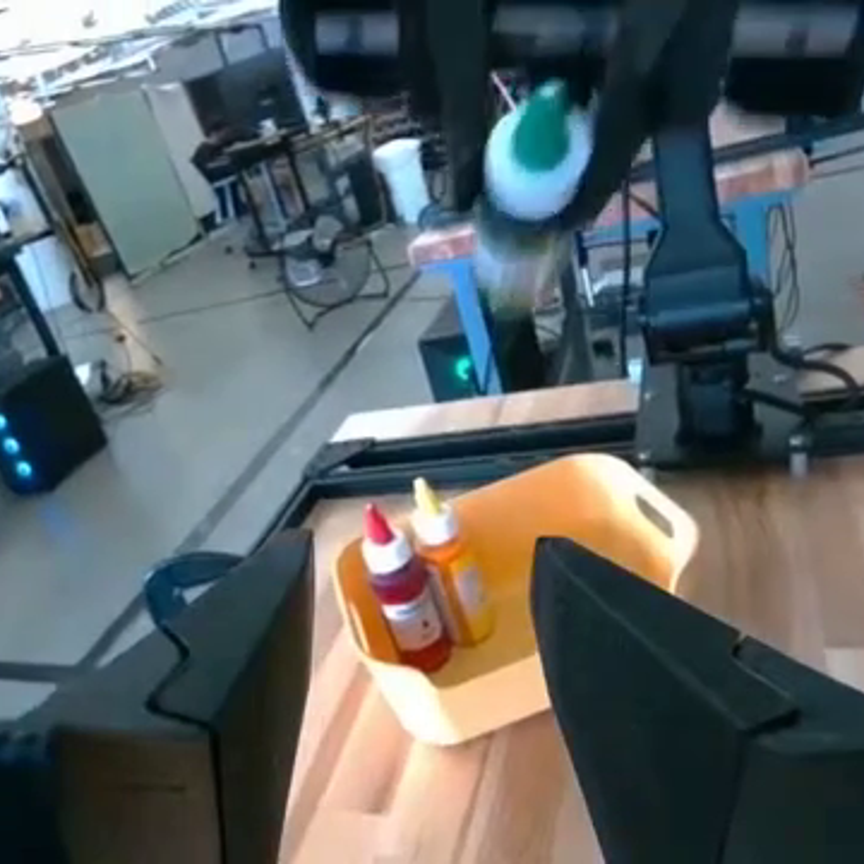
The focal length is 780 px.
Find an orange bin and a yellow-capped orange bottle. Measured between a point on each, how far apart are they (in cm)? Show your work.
Orange bin: pixel (584, 500), depth ≈ 53.5 cm
Yellow-capped orange bottle: pixel (445, 550), depth ≈ 48.7 cm
Difference in the image plane ≈ 10.4 cm
Depth difference = 53.5 - 48.7 = 4.8 cm
Distance = √(difference in the image plane² + depth difference²) = √(10.4² + 4.8²) = 11.5 cm
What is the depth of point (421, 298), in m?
4.295
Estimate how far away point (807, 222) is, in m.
3.586
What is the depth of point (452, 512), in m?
0.490
